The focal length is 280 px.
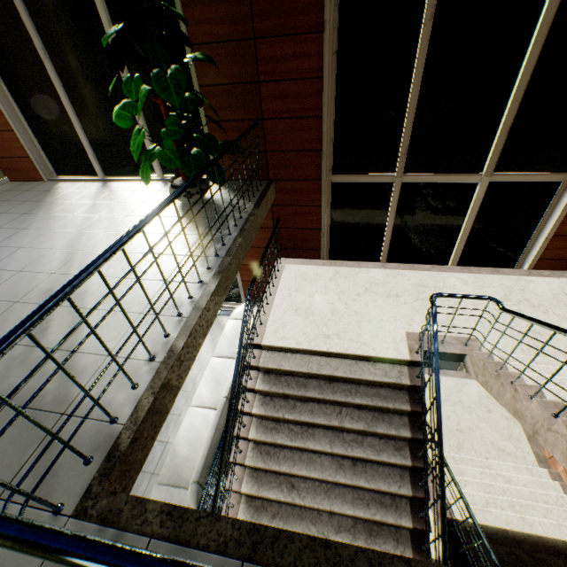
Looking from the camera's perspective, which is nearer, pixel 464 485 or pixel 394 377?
pixel 394 377

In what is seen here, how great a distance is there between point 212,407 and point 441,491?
140 inches

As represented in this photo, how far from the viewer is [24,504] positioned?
141cm

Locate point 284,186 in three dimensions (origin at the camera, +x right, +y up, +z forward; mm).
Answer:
(25, 1818, 5312)

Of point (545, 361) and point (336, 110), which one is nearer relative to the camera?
point (545, 361)

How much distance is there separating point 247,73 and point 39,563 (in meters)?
5.44

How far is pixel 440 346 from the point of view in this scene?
14.1 ft

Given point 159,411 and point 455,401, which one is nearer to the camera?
point 159,411

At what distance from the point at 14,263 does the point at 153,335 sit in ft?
8.76

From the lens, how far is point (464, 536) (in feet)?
14.6

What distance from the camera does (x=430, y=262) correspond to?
599 cm

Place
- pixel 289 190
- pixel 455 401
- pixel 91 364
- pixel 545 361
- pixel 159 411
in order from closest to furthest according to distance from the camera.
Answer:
pixel 159 411, pixel 91 364, pixel 545 361, pixel 289 190, pixel 455 401

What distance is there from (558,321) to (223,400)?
18.0 ft

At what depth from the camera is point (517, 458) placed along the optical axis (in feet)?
20.0

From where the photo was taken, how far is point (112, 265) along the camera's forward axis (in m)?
3.47

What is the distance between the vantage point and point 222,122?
479 centimetres

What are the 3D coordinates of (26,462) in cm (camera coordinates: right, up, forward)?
(-163, -114, 180)

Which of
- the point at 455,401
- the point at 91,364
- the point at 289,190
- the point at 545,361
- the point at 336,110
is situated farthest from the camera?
the point at 455,401

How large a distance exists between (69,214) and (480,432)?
9.51 m

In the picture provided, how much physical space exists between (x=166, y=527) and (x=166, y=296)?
1947 mm

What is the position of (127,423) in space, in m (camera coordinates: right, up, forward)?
(-1.07, -0.96, 1.95)

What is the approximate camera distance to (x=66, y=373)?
1585 mm

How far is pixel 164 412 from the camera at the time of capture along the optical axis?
222cm
